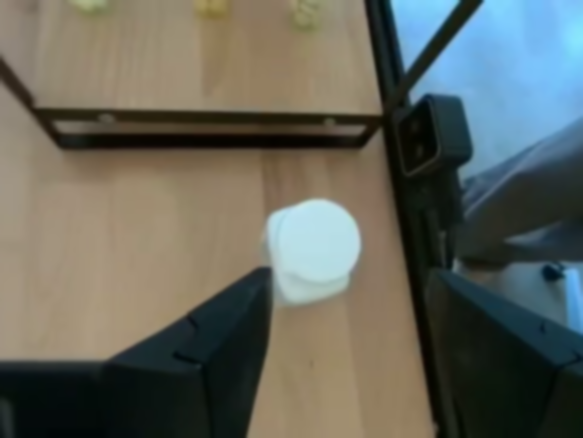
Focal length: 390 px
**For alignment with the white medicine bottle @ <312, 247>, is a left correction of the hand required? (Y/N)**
Y

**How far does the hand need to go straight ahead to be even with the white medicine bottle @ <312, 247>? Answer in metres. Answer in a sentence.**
The white medicine bottle @ <312, 247> lies ahead of the gripper tips, along the gripper axis, by 0.070 m.

